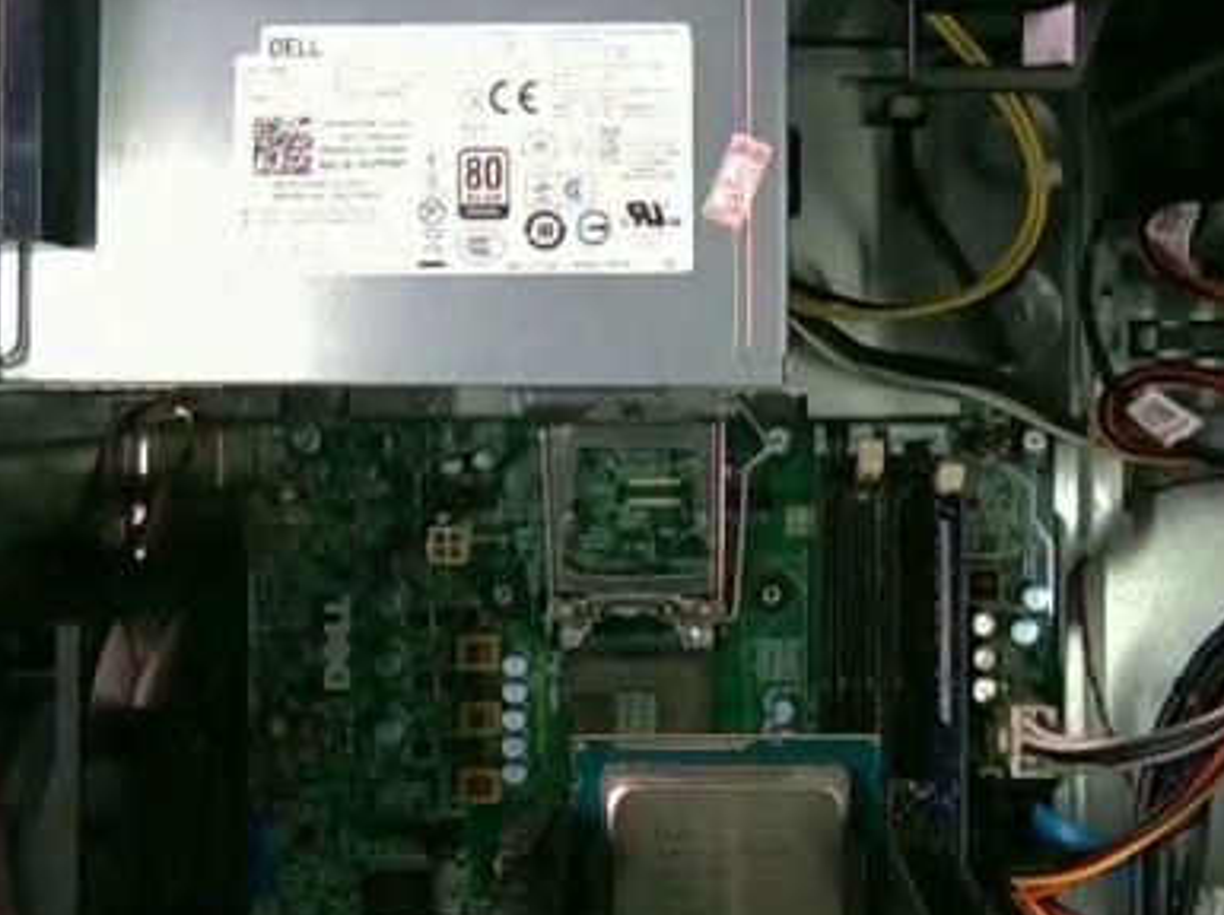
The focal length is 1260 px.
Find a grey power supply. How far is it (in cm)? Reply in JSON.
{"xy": [402, 157], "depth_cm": 21.3}
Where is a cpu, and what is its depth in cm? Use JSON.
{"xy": [726, 891], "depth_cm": 14.9}
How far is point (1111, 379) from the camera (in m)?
0.35
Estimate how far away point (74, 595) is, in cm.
22.8
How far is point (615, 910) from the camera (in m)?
0.15
